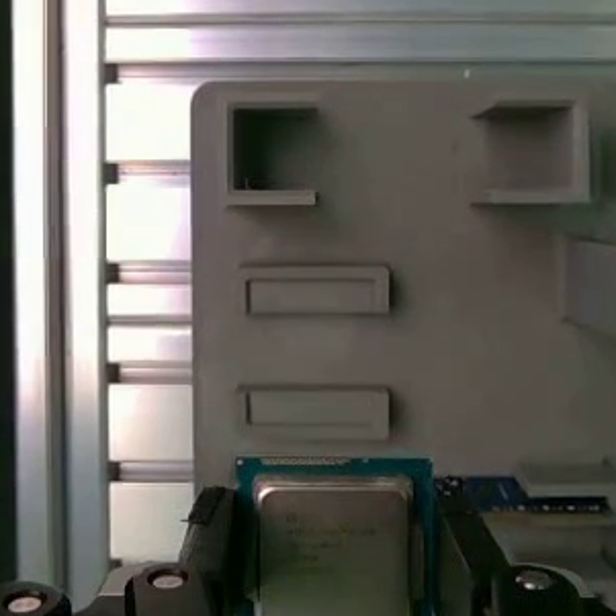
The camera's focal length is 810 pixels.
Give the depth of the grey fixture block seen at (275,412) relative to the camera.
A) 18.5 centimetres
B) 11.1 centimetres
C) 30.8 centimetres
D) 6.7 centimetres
C)
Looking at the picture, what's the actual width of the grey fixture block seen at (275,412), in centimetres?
1.9 centimetres
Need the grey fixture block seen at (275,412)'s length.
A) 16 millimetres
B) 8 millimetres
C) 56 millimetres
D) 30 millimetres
C)
